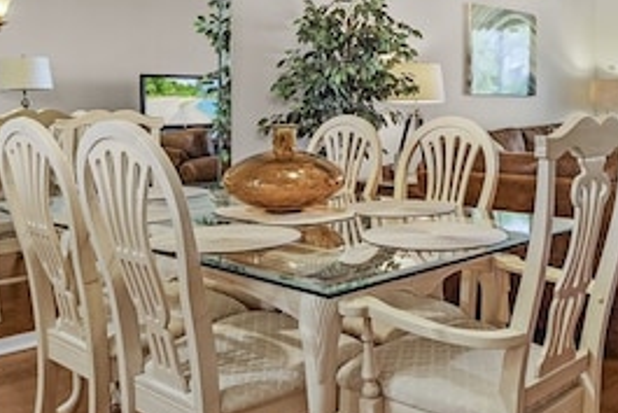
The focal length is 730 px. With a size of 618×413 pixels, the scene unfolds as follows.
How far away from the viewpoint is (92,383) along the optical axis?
2150 mm

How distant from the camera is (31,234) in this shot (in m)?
2.24

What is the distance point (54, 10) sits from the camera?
3523 mm

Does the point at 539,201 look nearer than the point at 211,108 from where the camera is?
Yes

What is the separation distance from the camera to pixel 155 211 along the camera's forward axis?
252 centimetres

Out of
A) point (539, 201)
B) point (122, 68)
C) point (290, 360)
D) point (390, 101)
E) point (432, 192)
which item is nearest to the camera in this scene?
point (539, 201)

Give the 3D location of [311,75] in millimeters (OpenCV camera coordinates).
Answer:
(24, -723, 4042)

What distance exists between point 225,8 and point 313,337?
267 cm

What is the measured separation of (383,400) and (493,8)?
458 centimetres

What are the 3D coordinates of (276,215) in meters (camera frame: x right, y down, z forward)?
(-0.09, 0.02, 2.31)

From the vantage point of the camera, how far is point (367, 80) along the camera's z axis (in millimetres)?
4094

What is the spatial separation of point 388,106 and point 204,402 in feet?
11.4

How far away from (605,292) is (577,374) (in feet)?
0.69

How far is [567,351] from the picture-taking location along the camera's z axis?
65.5 inches

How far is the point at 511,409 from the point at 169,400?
2.71 feet

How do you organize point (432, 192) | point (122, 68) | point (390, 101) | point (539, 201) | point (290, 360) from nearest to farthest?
point (539, 201) → point (290, 360) → point (432, 192) → point (122, 68) → point (390, 101)

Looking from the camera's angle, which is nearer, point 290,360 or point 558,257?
point 290,360

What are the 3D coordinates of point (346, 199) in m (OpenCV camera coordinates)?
(0.14, -0.03, 2.67)

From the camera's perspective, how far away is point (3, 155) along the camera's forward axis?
7.43 ft

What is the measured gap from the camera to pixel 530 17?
603 cm

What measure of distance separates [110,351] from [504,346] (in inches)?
51.1

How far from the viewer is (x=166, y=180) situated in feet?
5.24
